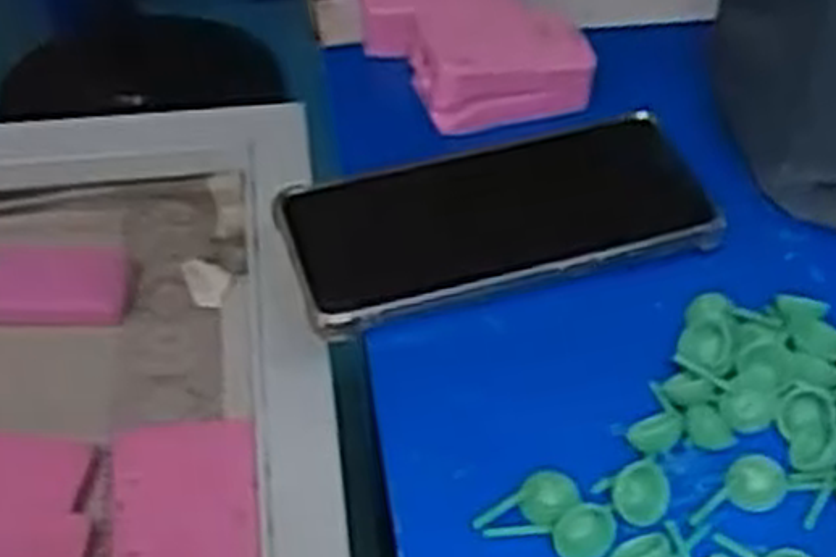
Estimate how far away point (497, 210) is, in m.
0.485
